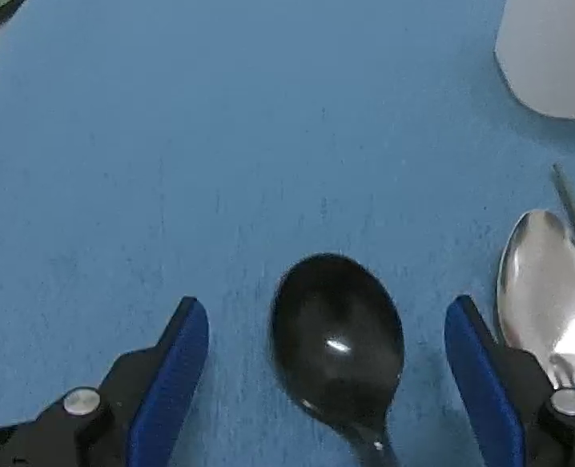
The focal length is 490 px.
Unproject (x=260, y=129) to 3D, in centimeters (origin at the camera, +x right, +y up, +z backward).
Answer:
(-1.1, 4.0, -18.8)

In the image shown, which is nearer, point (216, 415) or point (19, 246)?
point (216, 415)

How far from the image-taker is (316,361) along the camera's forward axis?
0.391 feet

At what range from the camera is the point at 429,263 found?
0.506 feet

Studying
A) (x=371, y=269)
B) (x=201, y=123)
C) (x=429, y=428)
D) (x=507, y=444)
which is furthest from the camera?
(x=201, y=123)

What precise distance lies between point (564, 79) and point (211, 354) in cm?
18.0

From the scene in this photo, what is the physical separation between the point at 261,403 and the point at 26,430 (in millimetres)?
68

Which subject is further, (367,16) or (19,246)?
(367,16)

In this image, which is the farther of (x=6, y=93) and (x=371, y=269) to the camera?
(x=6, y=93)

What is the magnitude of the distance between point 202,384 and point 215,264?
0.039m

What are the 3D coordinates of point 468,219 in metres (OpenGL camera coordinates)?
(0.063, 0.004, -0.165)

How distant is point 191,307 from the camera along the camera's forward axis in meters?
0.119

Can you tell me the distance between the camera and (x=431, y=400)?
12.9 cm

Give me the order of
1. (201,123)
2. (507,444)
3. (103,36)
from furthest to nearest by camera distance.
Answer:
(103,36) → (201,123) → (507,444)

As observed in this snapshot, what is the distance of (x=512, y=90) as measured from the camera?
0.677ft

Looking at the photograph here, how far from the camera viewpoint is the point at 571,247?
0.460ft

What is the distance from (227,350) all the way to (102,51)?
0.163 meters

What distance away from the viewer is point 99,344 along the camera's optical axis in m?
0.139

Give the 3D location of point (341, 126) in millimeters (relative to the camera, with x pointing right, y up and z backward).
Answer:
(21, 42, -189)

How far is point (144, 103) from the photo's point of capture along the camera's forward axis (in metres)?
0.197

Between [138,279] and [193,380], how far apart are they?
50mm

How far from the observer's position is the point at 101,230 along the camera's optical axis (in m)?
0.161

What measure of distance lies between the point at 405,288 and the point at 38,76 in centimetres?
19.2
